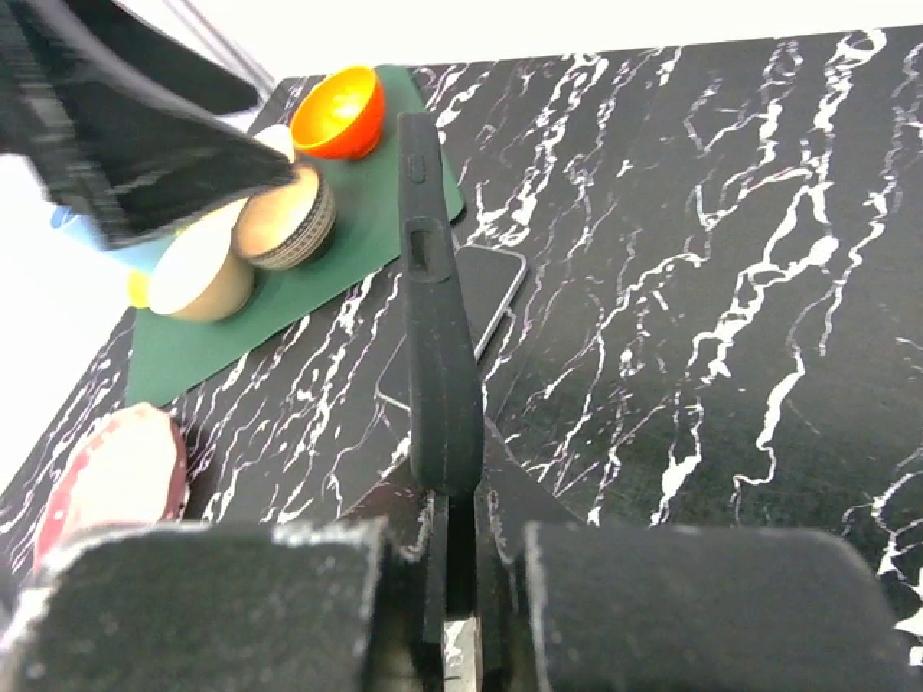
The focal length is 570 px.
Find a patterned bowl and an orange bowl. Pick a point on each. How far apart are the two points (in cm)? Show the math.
Patterned bowl: pixel (277, 212), depth ≈ 57.8 cm
Orange bowl: pixel (351, 92), depth ≈ 61.6 cm
Offset in the image plane ≈ 15.6 cm
Depth offset = 61.6 - 57.8 = 3.8 cm
Straight-line distance = sqrt(offset in the image plane^2 + depth offset^2) = sqrt(15.6^2 + 3.8^2) = 16.1 cm
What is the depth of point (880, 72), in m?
0.372
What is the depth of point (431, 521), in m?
0.089
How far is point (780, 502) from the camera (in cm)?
29.2
